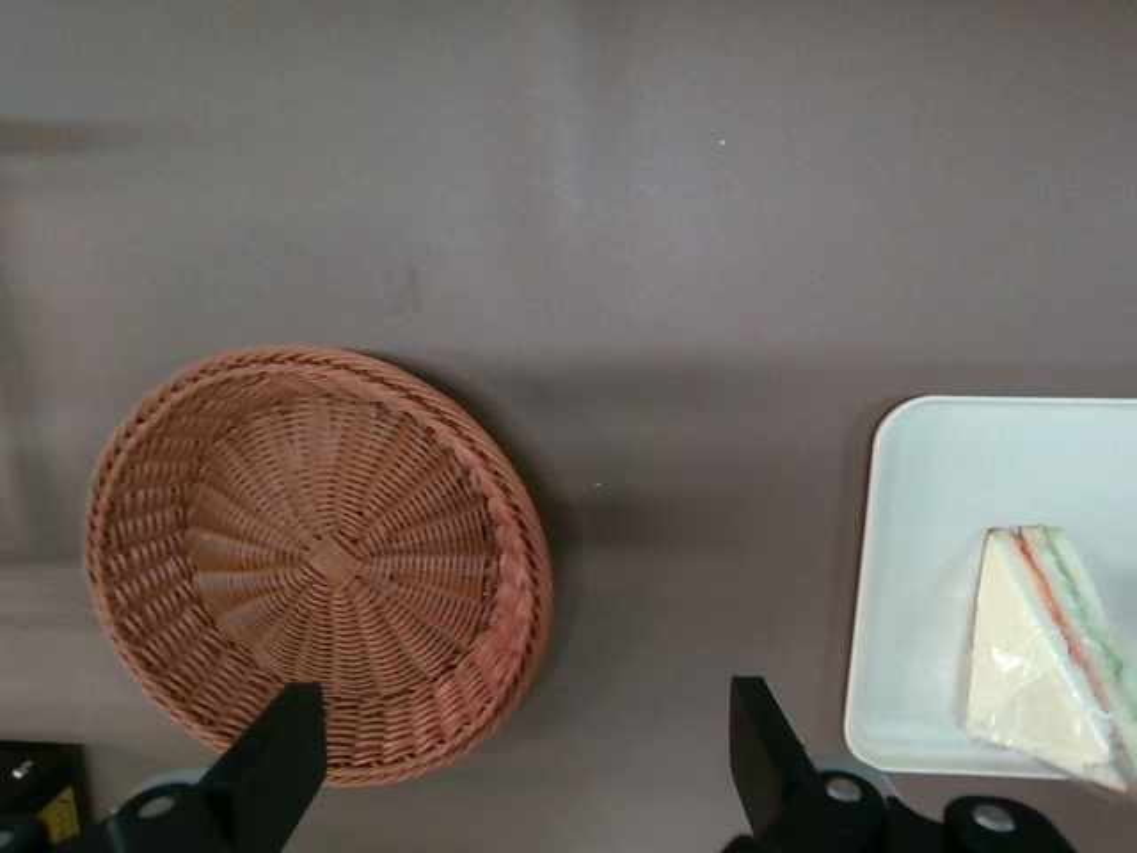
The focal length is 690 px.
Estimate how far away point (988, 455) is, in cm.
43.8
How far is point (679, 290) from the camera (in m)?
0.427
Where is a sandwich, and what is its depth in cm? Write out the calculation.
Pixel: (1052, 683)
Edges: (1050, 528), (1050, 765)
Size in pixels = 765 − 528 = 237 px
True size ≈ 14.3 cm
Depth = focal length × true size ÷ size in pixels = 690 × 14.3 ÷ 237 = 41.6 cm
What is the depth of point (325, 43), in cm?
40.8
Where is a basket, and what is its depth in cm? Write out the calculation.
Pixel: (306, 519)
Edges: (92, 490), (547, 632)
Size in pixels = √((547 − 92)² + (632 − 490)²) = 477 px
True size ≈ 29.2 cm
Depth = focal length × true size ÷ size in pixels = 690 × 29.2 ÷ 477 = 42.2 cm
